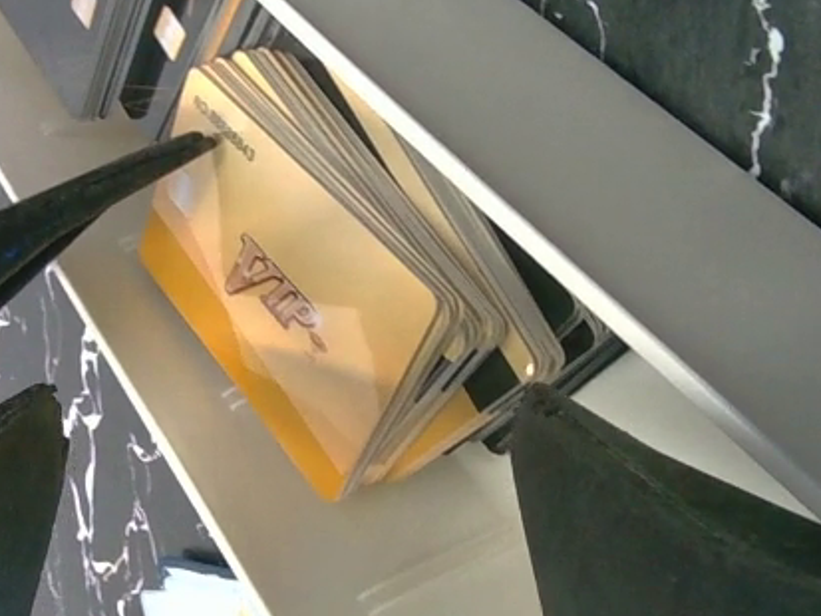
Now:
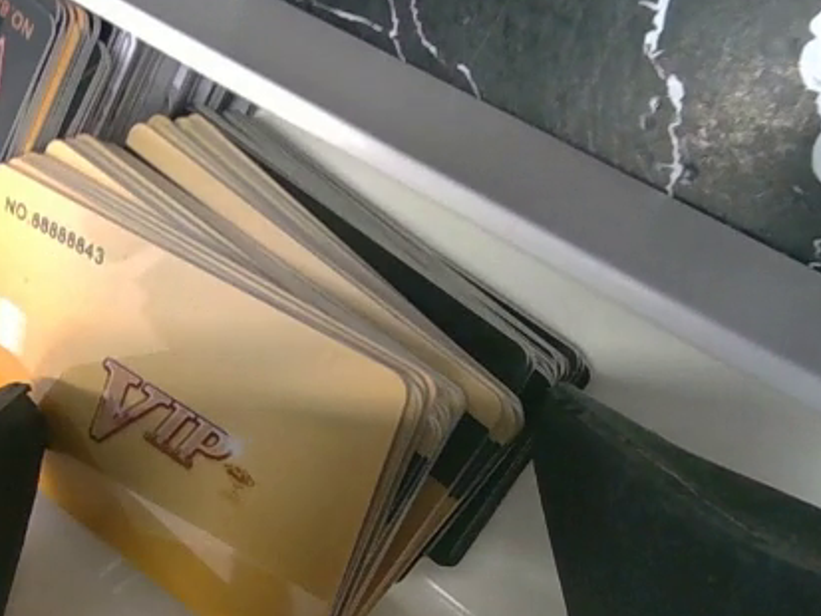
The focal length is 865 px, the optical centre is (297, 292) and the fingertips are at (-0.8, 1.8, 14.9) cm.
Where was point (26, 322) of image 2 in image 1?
[196, 195]
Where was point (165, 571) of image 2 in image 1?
[261, 400]
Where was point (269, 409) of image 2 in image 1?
[344, 298]
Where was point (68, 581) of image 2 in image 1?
[201, 392]
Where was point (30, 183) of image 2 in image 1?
[212, 86]
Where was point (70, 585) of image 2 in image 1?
[202, 395]
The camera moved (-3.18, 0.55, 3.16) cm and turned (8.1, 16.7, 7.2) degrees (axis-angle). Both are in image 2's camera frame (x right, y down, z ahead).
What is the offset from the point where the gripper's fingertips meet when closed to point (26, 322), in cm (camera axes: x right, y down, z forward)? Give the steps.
Same point in image 1: (196, 195)
Lens distortion: small
With the camera's turn undone = (196, 195) rotated by (-8.1, -16.7, -7.2) degrees = (-80, 347)
Shift in x = -80 − 26 = -106 px
Pixels from centre = -80 − 297 = -377 px
Depth = (focal length × move right − pixels from centre × move ahead) / shift = (865 × (-3.18) − (-377) × 3.16) / (-106) = (-2750.7 − (-1191.32)) / (-106) = -1559.38 / (-106) = 14.7 cm
Right of the camera = (x − centre x) × depth / focal length = (26 − 297) × 14.7 / 865 = -4.6 cm
Down from the camera = (y − centre y) × depth / focal length = (322 − 292) × 14.7 / 865 = 0.5 cm
Offset = (right, down, depth) − fingertips = (-4.6, 0.5, 14.7) − (-0.8, 1.8, 14.9) = (-3.8, -1.3, -0.2) cm
If I closed now, would that point be between the fingertips? maybe
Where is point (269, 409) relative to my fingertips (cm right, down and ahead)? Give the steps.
Same point in image 1: (344, 298)
Lens distortion: small
With the camera's turn undone = (344, 298) rotated by (-8.1, -16.7, -7.2) degrees = (96, 434)
Shift in x = 96 − 269 = -173 px
Pixels from centre = 96 − 297 = -201 px
Depth = (focal length × move right − pixels from centre × move ahead) / shift = (865 × (-3.18) − (-201) × 3.16) / (-173) = (-2750.7 − (-635.16)) / (-173) = -2115.54 / (-173) = 12.2 cm
Right of the camera = (x − centre x) × depth / focal length = (269 − 297) × 12.2 / 865 = -0.4 cm
Down from the camera = (y − centre y) × depth / focal length = (409 − 292) × 12.2 / 865 = 1.7 cm
Offset = (right, down, depth) − fingertips = (-0.4, 1.7, 12.2) − (-0.8, 1.8, 14.9) = (0.4, -0.1, -2.7) cm
If I closed now, would that point be between the fingertips? no
